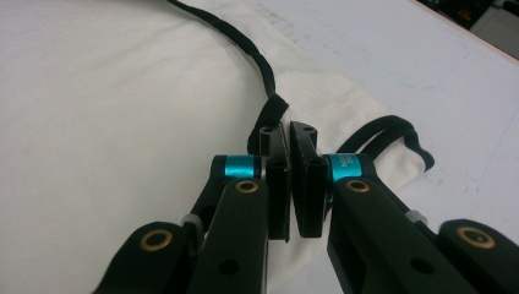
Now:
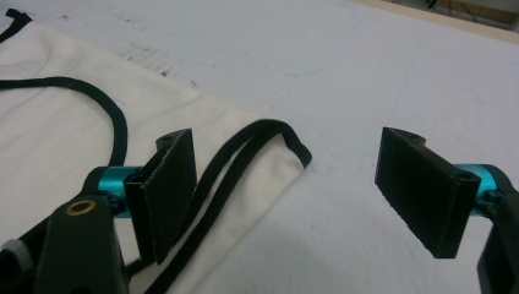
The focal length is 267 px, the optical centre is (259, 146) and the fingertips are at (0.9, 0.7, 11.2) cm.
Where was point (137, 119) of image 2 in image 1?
[280, 68]
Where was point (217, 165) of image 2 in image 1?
[356, 143]
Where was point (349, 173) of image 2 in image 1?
[457, 190]
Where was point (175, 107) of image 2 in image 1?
[315, 70]
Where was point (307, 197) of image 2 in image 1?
[423, 198]
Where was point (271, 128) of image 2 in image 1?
[401, 126]
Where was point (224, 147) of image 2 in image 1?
[361, 129]
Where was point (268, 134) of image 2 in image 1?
[400, 131]
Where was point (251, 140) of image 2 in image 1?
[384, 131]
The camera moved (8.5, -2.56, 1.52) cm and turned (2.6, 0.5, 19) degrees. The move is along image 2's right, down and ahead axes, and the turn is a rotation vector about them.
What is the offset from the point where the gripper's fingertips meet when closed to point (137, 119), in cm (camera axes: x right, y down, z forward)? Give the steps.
Match in image 1: (280, 68)
Lens distortion: small
Corrected for the turn = (280, 68) rotated by (-2.6, -0.5, -19) degrees = (253, 79)
Parallax in x = 253 - 137 = 116 px
Pixels from centre = 253 - 259 = -6 px
Depth = (focal length * move right - pixels from centre * move ahead) / parallax = (267 * 8.5 - (-6) * 1.52) / 116 = (2269.5 - (-9.12)) / 116 = 2278.62 / 116 = 19.6 cm
Right of the camera = (x - centre x) * depth / focal length = (137 - 259) * 19.6 / 267 = -9.0 cm
Down from the camera = (y - centre y) * depth / focal length = (119 - 146) * 19.6 / 267 = -2.0 cm
Offset = (right, down, depth) - fingertips = (-9.0, -2.0, 19.6) - (0.9, 0.7, 11.2) = (-9.9, -2.7, 8.4) cm
Is that point where the fingertips would close? no
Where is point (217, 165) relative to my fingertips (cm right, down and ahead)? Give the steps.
Match in image 1: (356, 143)
Lens distortion: small
Corrected for the turn = (356, 143) rotated by (-2.6, -0.5, -19) degrees = (349, 124)
Parallax in x = 349 - 217 = 132 px
Pixels from centre = 349 - 259 = 90 px
Depth = (focal length * move right - pixels from centre * move ahead) / parallax = (267 * 8.5 - 90 * 1.52) / 132 = (2269.5 - 136.8) / 132 = 2132.7 / 132 = 16.2 cm
Right of the camera = (x - centre x) * depth / focal length = (217 - 259) * 16.2 / 267 = -2.5 cm
Down from the camera = (y - centre y) * depth / focal length = (165 - 146) * 16.2 / 267 = 1.2 cm
Offset = (right, down, depth) - fingertips = (-2.5, 1.2, 16.2) - (0.9, 0.7, 11.2) = (-3.4, 0.5, 5.0) cm
Is that point where the fingertips would close? no
